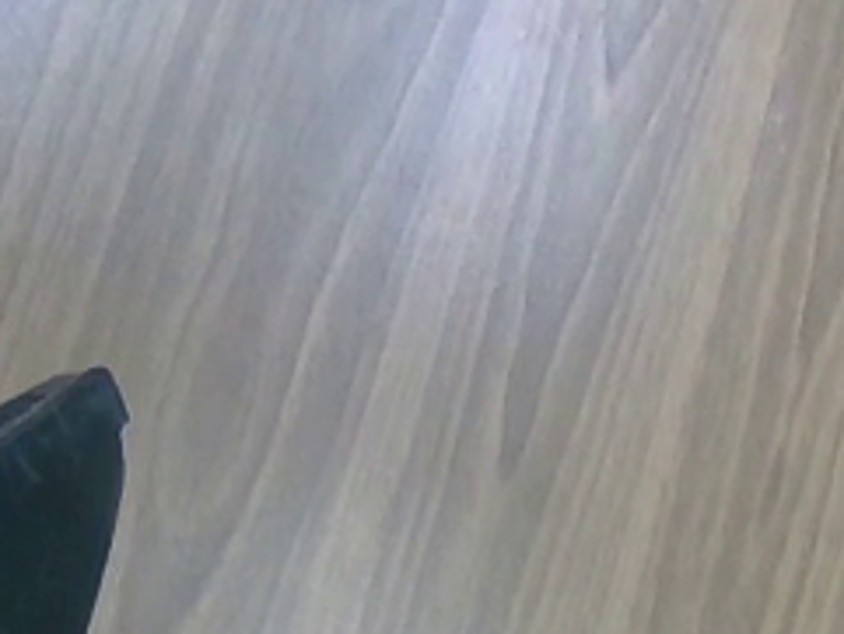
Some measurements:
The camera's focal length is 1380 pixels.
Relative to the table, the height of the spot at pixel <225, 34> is 0.0 cm.
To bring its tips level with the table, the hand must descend 15.5 cm.
